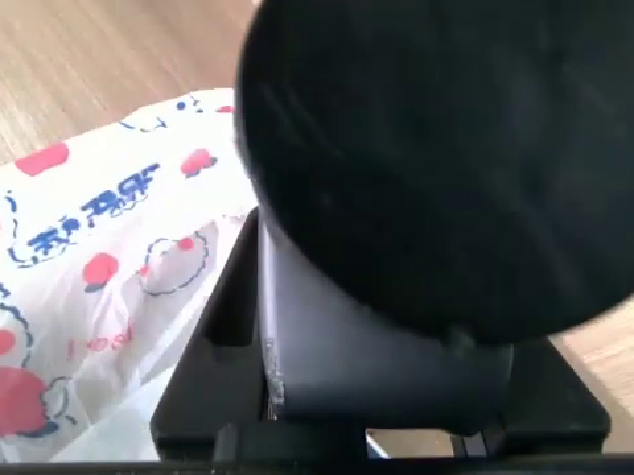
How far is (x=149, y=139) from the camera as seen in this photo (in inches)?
10.68

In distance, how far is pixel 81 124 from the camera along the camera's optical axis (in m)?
0.37

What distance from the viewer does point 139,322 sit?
0.995ft

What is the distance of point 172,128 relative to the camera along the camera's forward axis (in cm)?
27.6

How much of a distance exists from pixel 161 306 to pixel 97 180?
4.01 inches

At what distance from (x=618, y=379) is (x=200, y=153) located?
1.320 ft

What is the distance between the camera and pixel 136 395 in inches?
10.10

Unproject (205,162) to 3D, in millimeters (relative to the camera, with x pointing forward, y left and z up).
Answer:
(294, 77, 52)

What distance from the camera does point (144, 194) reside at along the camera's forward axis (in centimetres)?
29.1

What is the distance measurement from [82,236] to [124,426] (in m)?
0.12

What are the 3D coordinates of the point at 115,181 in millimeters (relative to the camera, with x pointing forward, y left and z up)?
(267, 127, 35)

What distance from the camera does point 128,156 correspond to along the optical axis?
0.27 m

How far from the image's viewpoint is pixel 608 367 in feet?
1.27

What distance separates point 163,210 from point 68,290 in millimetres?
83

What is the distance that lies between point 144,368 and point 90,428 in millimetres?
44

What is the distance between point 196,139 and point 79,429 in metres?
0.19

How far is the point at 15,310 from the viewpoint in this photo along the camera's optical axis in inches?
10.31

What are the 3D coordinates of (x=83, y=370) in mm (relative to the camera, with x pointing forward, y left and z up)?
(276, 152, -87)
